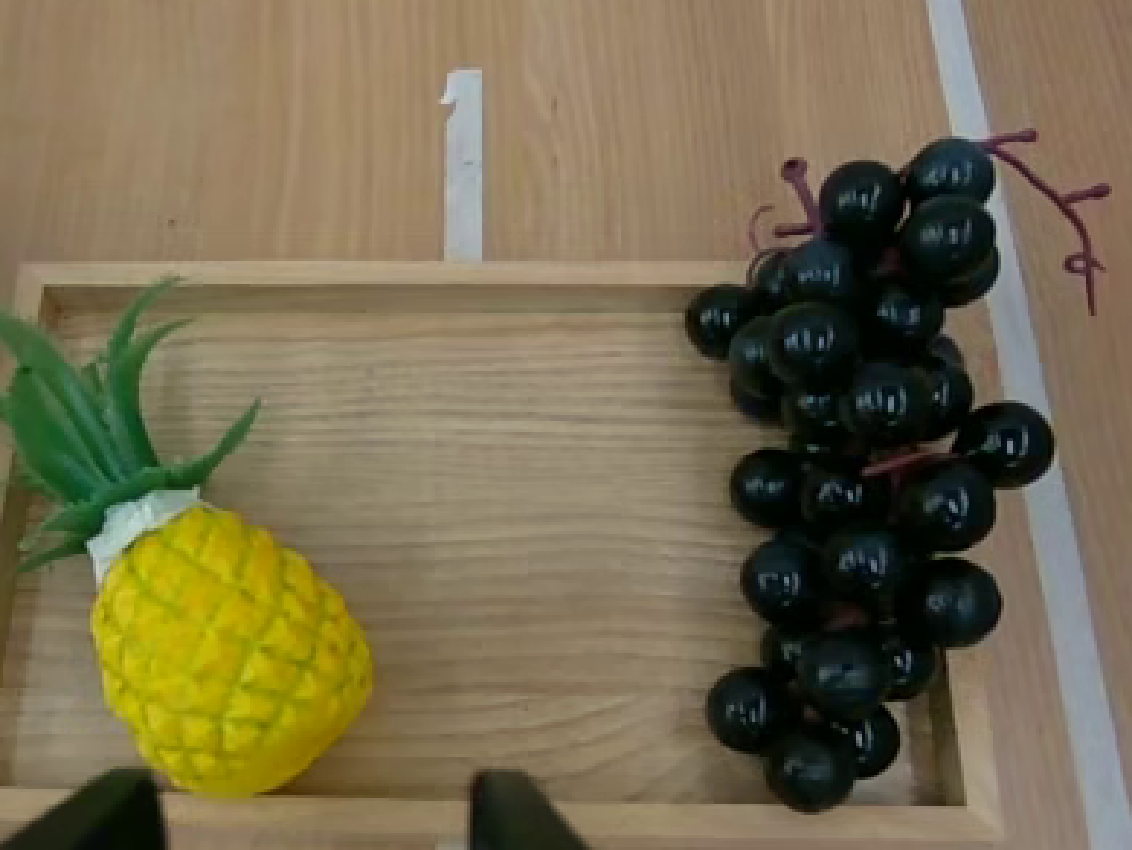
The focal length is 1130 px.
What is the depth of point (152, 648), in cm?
24.7
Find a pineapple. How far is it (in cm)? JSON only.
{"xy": [233, 648], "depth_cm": 24.3}
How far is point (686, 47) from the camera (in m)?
0.377
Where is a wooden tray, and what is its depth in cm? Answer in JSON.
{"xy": [497, 451], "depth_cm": 32.0}
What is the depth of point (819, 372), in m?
0.260
